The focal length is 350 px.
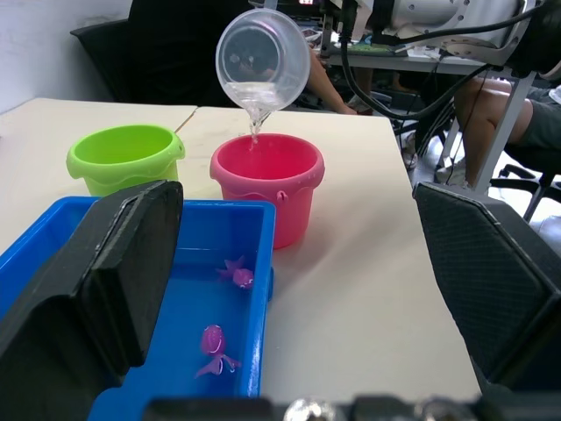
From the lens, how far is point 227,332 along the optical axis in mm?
252

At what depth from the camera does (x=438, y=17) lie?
0.952 feet

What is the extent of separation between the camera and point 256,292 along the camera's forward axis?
211 mm

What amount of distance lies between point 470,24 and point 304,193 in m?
0.201

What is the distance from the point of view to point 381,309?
0.954ft

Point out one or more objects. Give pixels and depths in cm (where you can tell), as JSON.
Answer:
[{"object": "cup", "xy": [261, 59], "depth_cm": 33.6}, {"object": "pink bucket", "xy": [267, 180]}]

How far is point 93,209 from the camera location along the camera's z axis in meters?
0.069

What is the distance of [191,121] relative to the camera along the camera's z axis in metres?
0.641

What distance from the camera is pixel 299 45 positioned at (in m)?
0.313

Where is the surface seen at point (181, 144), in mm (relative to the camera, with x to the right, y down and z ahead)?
(-103, -70, 373)

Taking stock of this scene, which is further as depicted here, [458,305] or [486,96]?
[486,96]

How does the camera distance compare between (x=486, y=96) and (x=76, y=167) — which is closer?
(x=76, y=167)

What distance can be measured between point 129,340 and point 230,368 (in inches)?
7.21

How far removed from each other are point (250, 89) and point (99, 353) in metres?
0.323

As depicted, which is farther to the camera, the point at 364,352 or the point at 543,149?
the point at 543,149

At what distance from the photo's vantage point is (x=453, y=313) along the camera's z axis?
0.080 m

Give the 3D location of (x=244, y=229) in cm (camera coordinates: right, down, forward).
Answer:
(-2.9, 1.7, 29.3)

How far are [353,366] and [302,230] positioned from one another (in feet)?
0.478
